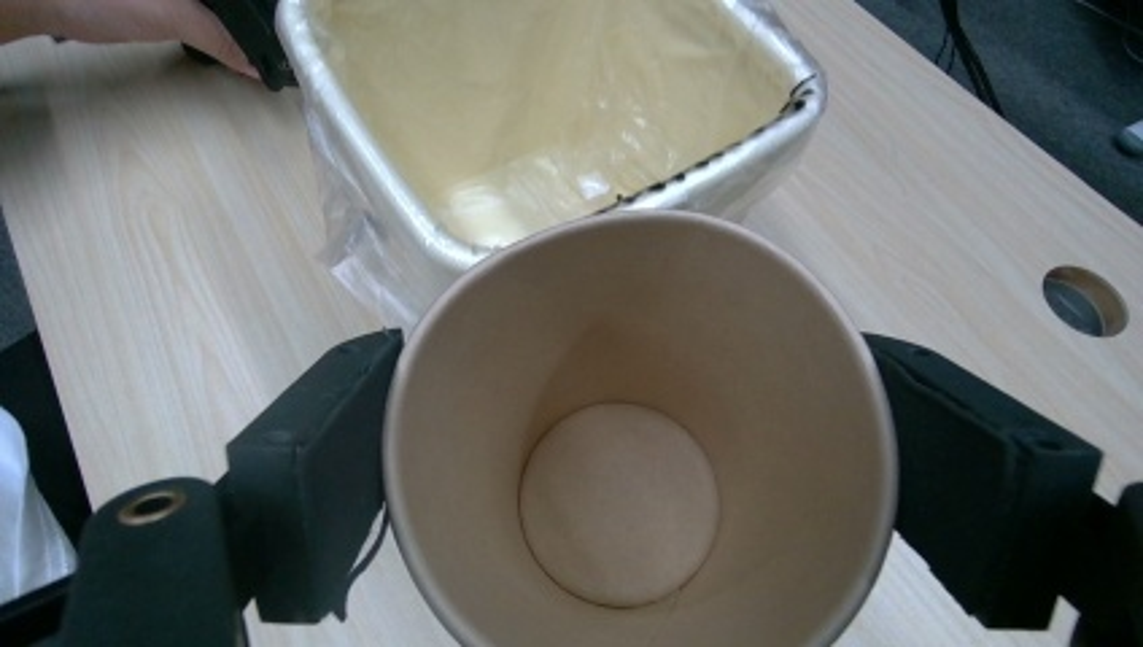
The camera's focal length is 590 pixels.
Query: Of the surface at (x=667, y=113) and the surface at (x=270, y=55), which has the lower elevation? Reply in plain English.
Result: It's the surface at (x=270, y=55).
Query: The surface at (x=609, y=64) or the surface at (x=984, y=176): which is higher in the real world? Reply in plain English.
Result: The surface at (x=609, y=64) is higher.
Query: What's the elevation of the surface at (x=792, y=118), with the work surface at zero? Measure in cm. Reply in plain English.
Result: It's 14.8 cm up.
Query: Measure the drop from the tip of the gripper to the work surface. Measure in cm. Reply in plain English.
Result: I'd estimate 18.7 cm.
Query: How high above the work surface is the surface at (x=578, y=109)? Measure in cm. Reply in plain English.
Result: Its height is 4.5 cm.
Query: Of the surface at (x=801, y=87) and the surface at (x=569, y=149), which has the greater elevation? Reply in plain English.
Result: The surface at (x=801, y=87) is higher.
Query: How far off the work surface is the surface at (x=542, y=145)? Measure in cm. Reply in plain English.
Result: It's 1.9 cm up.
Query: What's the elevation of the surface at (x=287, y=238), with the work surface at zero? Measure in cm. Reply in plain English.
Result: It's 0.0 cm up.
